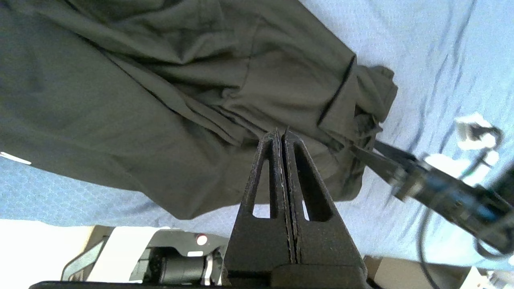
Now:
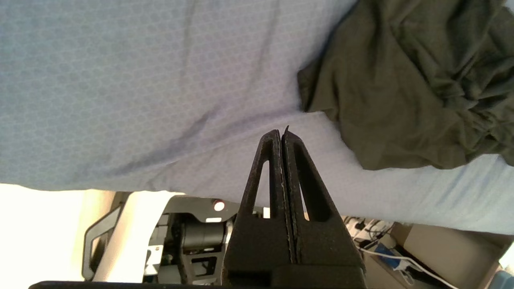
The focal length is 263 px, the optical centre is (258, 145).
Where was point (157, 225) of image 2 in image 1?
[139, 259]
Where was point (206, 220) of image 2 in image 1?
[188, 253]
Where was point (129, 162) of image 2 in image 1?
[145, 203]
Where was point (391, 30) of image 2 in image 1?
[358, 100]
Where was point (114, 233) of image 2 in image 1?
[93, 268]
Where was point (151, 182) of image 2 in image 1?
[158, 219]
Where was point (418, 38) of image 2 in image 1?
[378, 106]
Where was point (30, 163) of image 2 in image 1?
[61, 203]
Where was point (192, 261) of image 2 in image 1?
out of view
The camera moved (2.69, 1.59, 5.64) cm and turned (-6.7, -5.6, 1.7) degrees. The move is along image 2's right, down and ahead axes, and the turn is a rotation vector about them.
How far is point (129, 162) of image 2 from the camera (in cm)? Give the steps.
Match in image 1: (145, 203)
Lens distortion: small
Without the rotation = (145, 203) rotated by (6.7, 5.6, -1.7) degrees = (177, 173)
Parallax in x = 177 − 129 = 48 px
Pixels from centre = 177 − 258 = -81 px
Depth = (focal length × move right − pixels from centre × move ahead) ÷ parallax = (263 × 2.69 − (-81) × 5.64) ÷ 48 = (707.47 − (-456.84)) ÷ 48 = 1164.31 ÷ 48 = 24.3 cm
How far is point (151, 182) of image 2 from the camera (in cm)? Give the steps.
Match in image 1: (158, 219)
Lens distortion: small
Without the rotation = (158, 219) rotated by (6.7, 5.6, -1.7) degrees = (190, 187)
Parallax in x = 190 − 151 = 39 px
Pixels from centre = 190 − 258 = -68 px
Depth = (focal length × move right − pixels from centre × move ahead) ÷ parallax = (263 × 2.69 − (-68) × 5.64) ÷ 39 = (707.47 − (-383.52)) ÷ 39 = 1090.99 ÷ 39 = 28.0 cm
